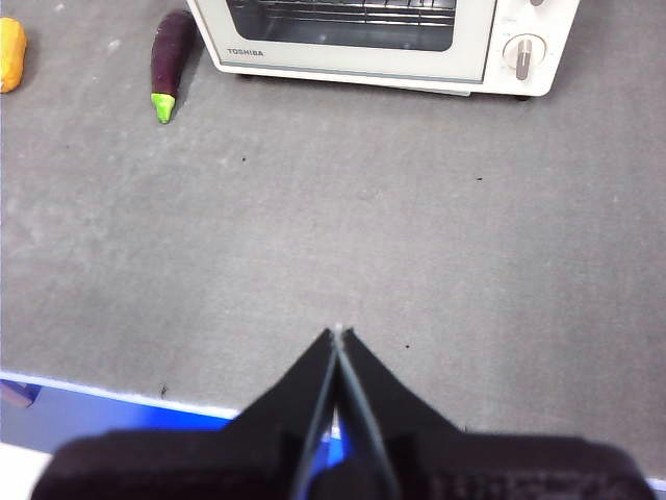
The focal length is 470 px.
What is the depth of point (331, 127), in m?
0.52
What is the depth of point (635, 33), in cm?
53.7
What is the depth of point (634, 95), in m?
0.49
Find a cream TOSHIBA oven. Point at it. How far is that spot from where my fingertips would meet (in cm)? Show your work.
Where the fingertips would meet: at (340, 339), depth ≈ 13.4 cm
Cream TOSHIBA oven: at (461, 47), depth ≈ 44.5 cm
Ahead = object depth - fingertip depth = 44.5 - 13.4 = 31.1 cm
Right of the fingertips ≈ 11.3 cm
Down from the fingertips ≈ -21.6 cm
Distance = √(ahead² + right² + down²) = √(31.1² + 11.3² + (-21.6)²) = 39.5 cm
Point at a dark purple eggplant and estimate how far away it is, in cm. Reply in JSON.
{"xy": [177, 30], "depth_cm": 57.1}
